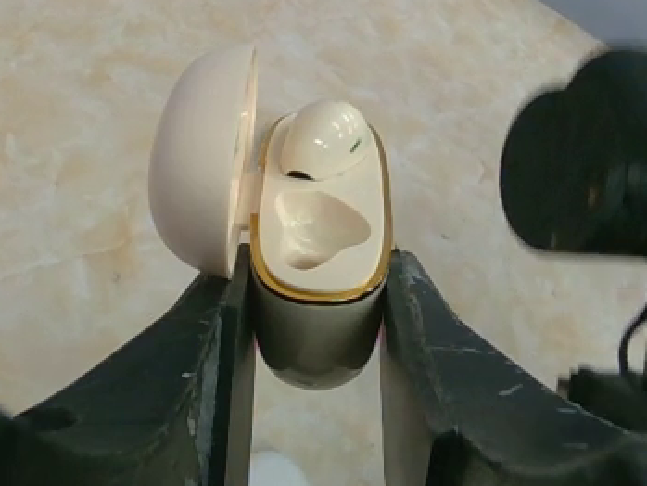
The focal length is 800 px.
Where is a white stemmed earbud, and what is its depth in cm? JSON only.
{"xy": [327, 141], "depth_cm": 13.8}
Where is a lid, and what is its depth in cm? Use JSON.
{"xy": [206, 117], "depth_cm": 12.2}
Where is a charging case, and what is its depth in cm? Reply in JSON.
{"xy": [310, 223], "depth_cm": 13.1}
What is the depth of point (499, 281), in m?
0.531
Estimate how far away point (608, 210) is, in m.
0.241
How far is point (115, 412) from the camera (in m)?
0.075
